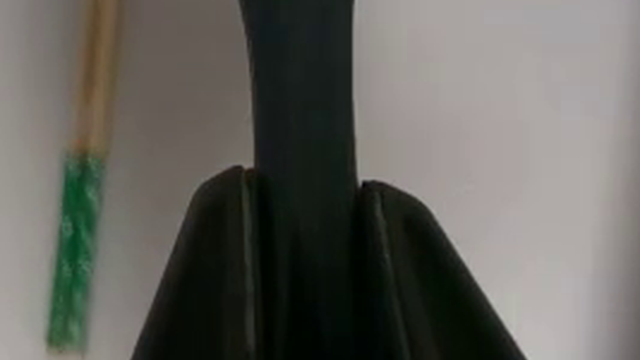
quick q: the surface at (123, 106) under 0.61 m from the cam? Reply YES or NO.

YES

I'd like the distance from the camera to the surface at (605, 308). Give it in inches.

12 in or so.

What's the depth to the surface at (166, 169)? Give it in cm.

Around 29 cm.

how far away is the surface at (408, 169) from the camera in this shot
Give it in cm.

Maybe 30 cm.

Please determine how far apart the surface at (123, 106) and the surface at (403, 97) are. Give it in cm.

roughly 11 cm

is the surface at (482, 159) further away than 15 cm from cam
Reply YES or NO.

YES

